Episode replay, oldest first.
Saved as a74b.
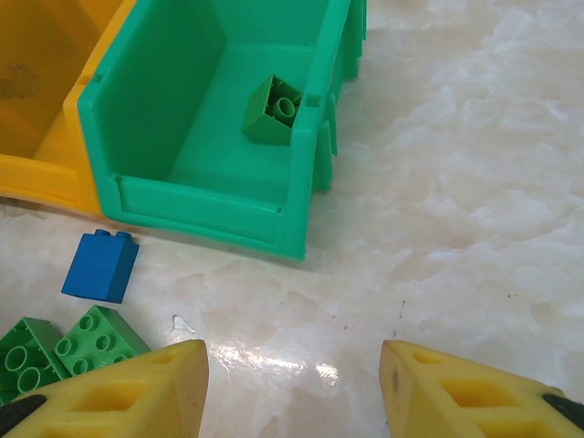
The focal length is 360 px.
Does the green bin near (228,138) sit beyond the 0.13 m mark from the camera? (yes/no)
Yes
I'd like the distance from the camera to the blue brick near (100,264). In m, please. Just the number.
0.214
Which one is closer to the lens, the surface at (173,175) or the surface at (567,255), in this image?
surface at (567,255)
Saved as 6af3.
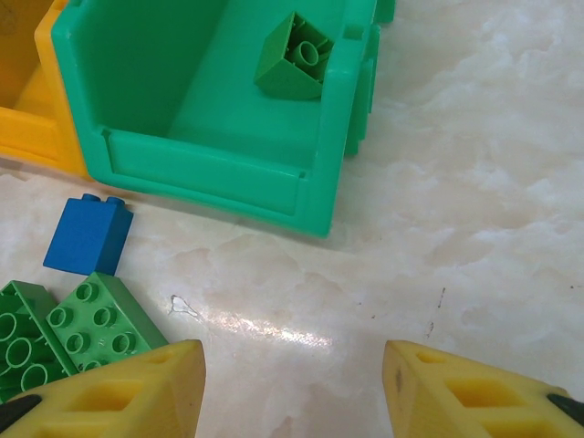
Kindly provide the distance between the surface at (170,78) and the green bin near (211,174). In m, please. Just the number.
0.081
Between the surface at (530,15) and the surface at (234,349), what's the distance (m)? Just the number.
0.239
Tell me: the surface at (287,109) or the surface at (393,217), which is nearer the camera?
surface at (393,217)
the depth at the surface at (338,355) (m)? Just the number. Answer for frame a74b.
0.185
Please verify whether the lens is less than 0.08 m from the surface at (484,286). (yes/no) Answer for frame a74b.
No
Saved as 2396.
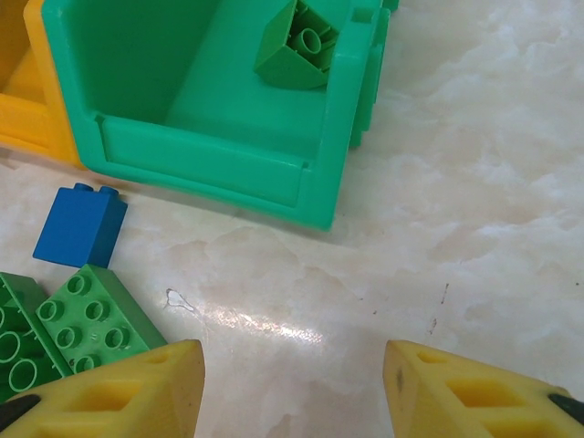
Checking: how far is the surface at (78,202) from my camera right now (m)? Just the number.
0.181
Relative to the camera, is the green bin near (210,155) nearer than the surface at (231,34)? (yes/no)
Yes
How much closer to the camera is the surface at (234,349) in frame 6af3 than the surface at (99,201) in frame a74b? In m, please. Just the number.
0.032
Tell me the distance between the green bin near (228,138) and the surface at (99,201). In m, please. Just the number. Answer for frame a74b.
0.092
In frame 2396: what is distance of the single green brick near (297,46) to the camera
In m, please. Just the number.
0.179
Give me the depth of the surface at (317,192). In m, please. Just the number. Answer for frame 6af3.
0.138
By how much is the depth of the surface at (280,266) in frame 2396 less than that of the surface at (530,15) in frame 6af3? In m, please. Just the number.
0.027
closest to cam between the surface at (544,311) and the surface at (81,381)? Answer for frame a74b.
surface at (81,381)
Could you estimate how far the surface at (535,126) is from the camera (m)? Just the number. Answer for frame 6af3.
0.177
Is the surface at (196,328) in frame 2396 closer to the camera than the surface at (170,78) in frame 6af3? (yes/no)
Yes
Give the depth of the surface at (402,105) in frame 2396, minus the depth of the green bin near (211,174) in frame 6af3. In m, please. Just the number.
0.035
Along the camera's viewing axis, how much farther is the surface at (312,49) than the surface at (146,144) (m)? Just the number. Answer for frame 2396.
0.034
